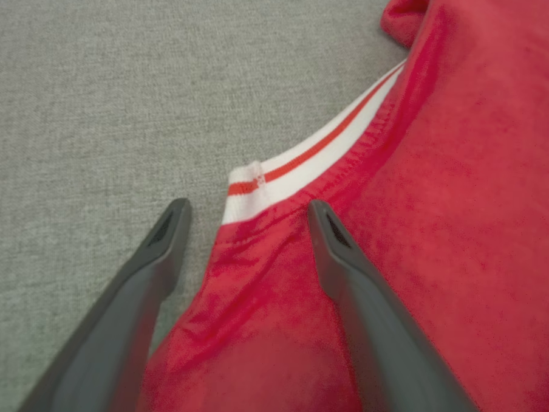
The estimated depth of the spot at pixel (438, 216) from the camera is 4.2 inches.
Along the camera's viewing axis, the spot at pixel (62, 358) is 2.1 inches out.
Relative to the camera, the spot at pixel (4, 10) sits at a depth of 5.1 inches.
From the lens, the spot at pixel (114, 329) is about 2.4 inches away.
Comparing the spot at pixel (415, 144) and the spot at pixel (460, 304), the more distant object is the spot at pixel (415, 144).
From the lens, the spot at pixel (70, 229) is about 3.5 inches away.
